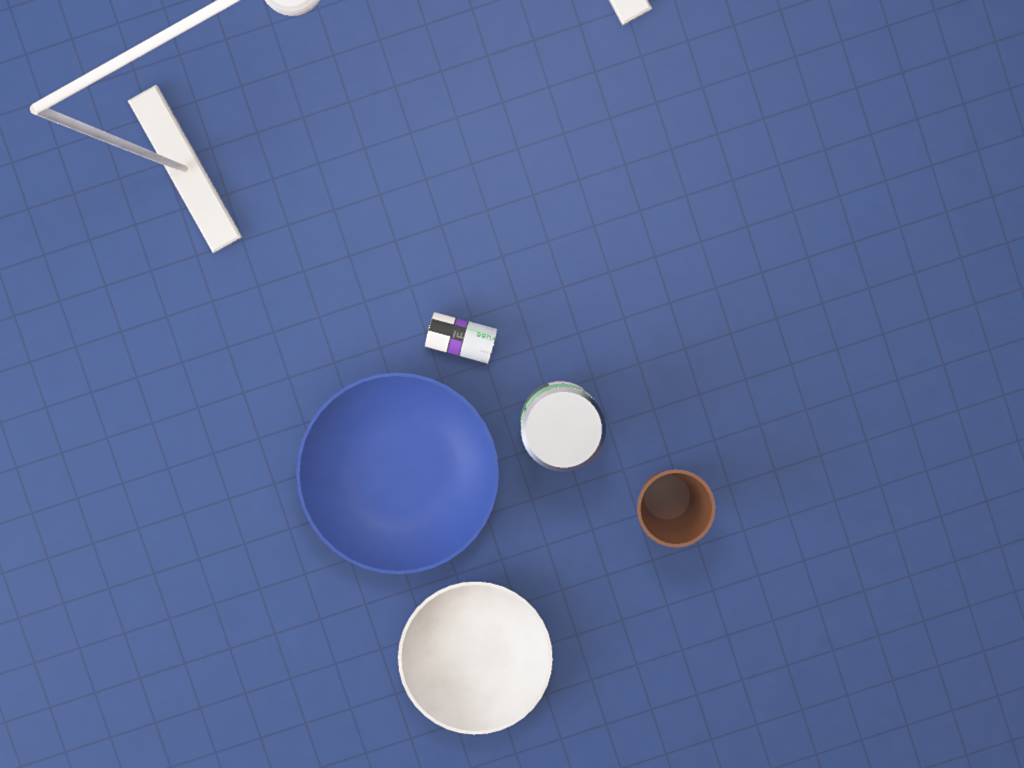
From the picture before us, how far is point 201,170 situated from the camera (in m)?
1.423

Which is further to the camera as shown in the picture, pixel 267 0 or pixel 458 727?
pixel 458 727

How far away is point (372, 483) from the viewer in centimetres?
144.6

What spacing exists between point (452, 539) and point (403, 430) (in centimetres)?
11.2

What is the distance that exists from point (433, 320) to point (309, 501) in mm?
203

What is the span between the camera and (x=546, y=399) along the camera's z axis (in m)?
1.336

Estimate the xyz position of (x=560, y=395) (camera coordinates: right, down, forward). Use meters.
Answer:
(0.042, 0.010, 1.335)

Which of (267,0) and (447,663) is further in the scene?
(447,663)

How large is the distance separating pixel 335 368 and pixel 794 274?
43.9cm

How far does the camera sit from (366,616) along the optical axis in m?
1.457

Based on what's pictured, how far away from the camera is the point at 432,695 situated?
1.444 meters

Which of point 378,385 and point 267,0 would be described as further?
point 378,385

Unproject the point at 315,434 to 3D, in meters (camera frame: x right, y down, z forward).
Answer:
(-0.181, 0.047, 1.419)

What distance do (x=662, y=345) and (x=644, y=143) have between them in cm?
18.9

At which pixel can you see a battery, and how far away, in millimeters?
[460, 337], 1410 millimeters

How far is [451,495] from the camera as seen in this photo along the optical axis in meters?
1.445

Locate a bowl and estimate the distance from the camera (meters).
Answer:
(397, 473), 1.446 meters

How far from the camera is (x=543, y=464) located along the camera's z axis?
134.1 cm

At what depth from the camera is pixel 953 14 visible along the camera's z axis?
1.426 metres
